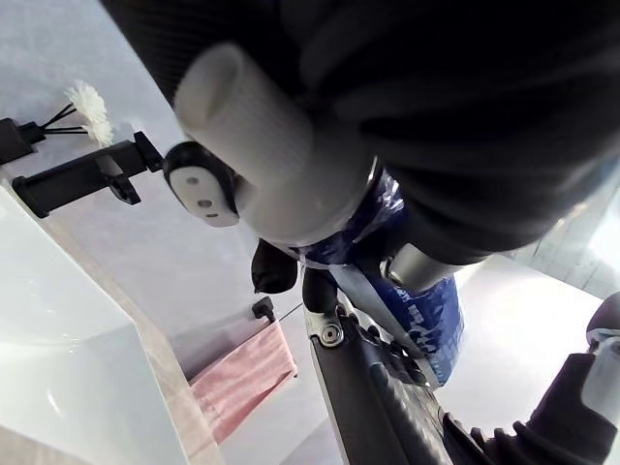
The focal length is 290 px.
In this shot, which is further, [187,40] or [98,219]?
[98,219]

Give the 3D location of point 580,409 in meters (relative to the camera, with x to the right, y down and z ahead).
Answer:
(0.081, 0.050, 0.090)

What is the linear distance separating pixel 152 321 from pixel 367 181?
684mm

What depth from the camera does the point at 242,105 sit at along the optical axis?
6.0 cm

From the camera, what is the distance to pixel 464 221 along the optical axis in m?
0.07

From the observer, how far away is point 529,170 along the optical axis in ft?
0.17

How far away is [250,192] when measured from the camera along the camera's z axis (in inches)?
3.34

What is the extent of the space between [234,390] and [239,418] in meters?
0.12

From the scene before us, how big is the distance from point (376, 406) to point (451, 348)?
7.2 cm

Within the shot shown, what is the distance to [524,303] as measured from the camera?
5.302 ft

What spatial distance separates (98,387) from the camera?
13.71 inches

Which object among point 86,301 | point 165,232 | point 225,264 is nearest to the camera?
point 86,301

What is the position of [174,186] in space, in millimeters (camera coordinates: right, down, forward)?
(-44, -18, 90)

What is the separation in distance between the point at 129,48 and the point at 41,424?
1.530 ft

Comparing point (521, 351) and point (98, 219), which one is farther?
point (521, 351)

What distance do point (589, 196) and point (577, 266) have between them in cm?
211.1

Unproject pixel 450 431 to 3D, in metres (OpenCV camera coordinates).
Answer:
(0.047, 0.066, 0.105)

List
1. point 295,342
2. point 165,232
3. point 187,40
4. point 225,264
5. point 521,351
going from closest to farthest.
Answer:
point 187,40, point 165,232, point 225,264, point 295,342, point 521,351

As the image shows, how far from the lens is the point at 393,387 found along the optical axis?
0.349ft

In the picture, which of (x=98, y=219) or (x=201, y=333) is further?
(x=201, y=333)

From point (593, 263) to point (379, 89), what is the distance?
6.892 feet

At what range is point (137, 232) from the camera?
1.746 ft

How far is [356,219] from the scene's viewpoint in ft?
0.29
